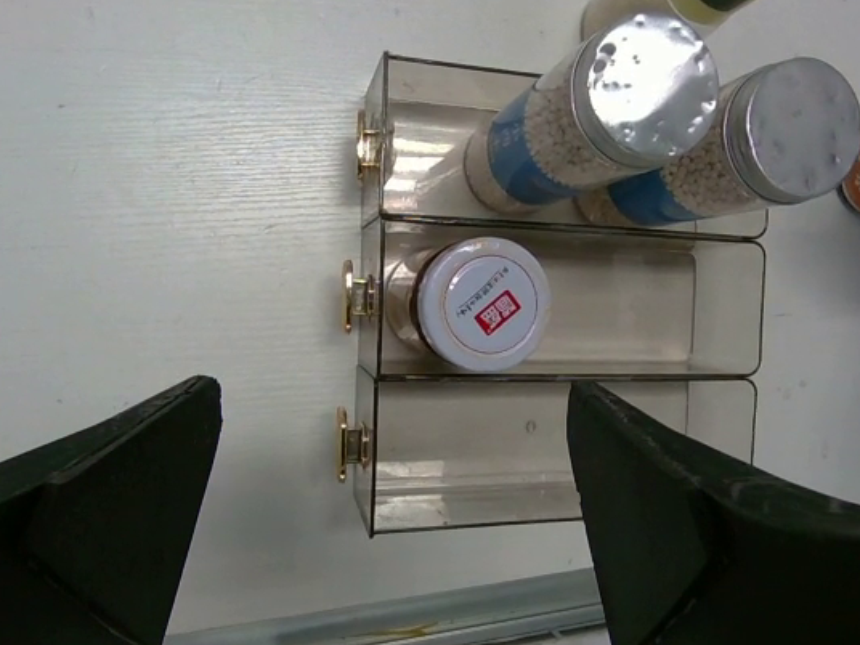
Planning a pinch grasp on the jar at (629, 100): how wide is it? 0.052 meters
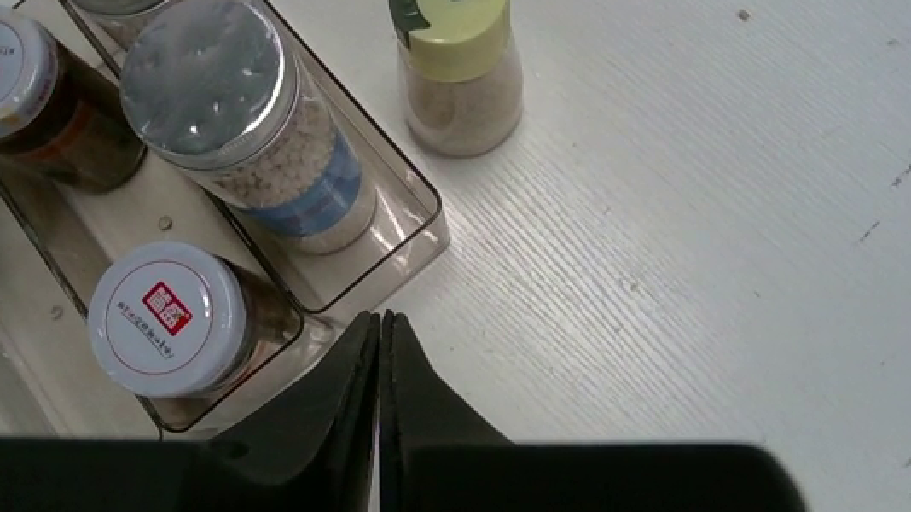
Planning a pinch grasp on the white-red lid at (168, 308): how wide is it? 0.063 meters
